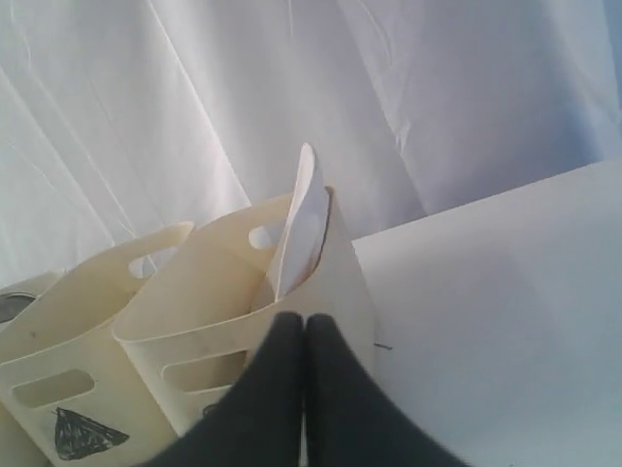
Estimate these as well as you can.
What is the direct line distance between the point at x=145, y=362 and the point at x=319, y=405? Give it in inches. 12.3 in
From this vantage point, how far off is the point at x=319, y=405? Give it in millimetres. 81 mm
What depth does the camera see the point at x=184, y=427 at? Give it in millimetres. 391 mm
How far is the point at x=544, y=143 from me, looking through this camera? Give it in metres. 0.718 m
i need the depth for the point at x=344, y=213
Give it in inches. 31.4 in
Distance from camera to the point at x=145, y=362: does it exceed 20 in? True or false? false
